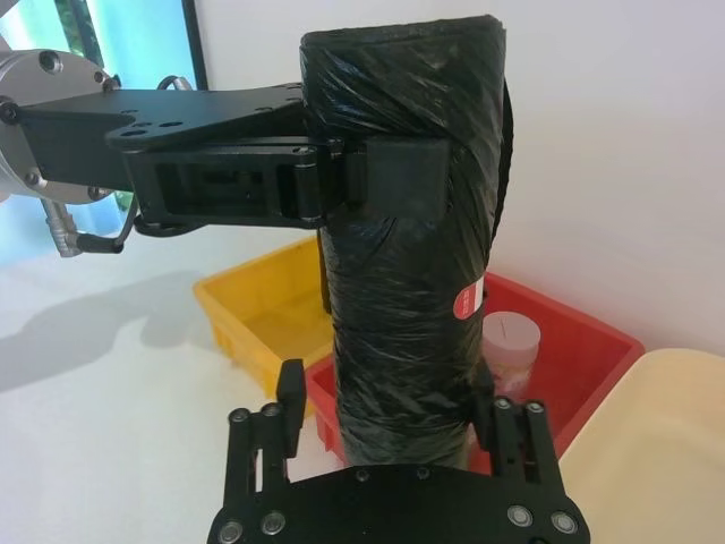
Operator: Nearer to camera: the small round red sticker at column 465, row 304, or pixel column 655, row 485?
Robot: The small round red sticker at column 465, row 304
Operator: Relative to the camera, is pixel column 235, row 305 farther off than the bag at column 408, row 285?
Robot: Yes
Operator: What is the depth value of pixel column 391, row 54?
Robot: 9.5 centimetres
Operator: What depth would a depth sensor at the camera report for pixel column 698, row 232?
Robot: 36.2 centimetres
